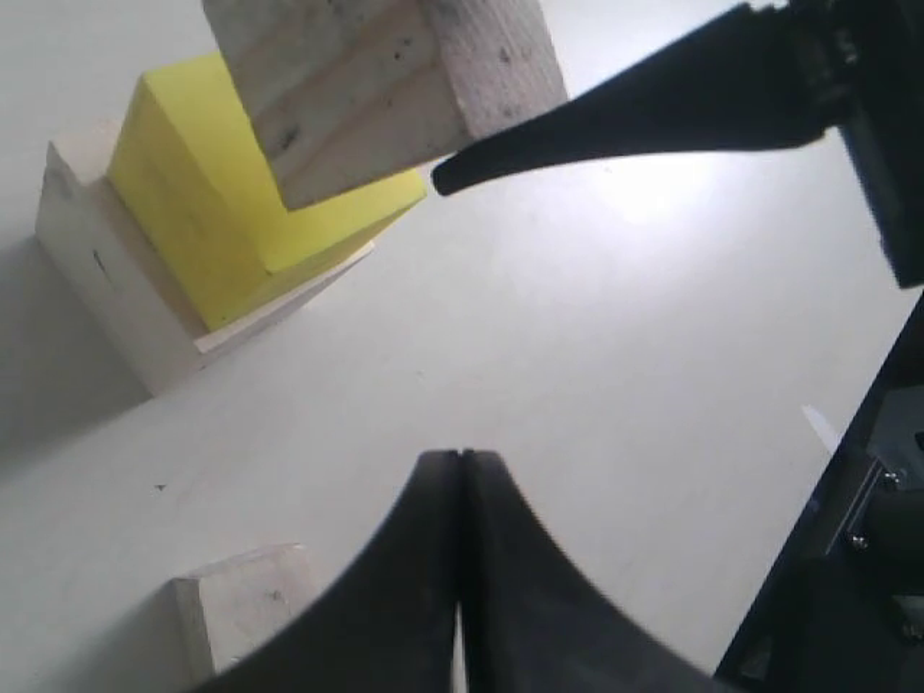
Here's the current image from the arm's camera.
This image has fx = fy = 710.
Do you know how far the fingertips are from the yellow cube seen at [218, 202]?
=> approximately 10.8 cm
